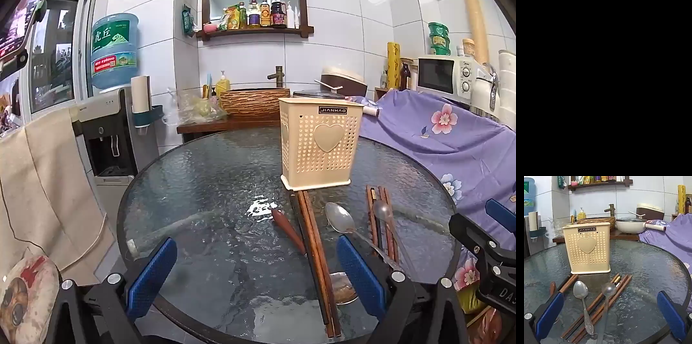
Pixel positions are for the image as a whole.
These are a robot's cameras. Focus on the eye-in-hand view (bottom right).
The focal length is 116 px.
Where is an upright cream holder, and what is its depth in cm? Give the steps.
Location: (588, 248)
Edges: (566, 249), (609, 247)
Apparent span = √((609 - 566)² + (249 - 247)²) = 43 px
Real span ≈ 13.2 cm
Depth = focal length × real span / apparent span = 116 × 13.2 / 43 = 35.6 cm
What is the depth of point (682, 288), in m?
0.269
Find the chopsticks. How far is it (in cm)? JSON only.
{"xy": [589, 310], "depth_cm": 21.8}
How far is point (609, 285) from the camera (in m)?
0.271
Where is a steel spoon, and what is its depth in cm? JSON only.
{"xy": [582, 302], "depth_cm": 24.0}
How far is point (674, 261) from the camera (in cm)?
43.4
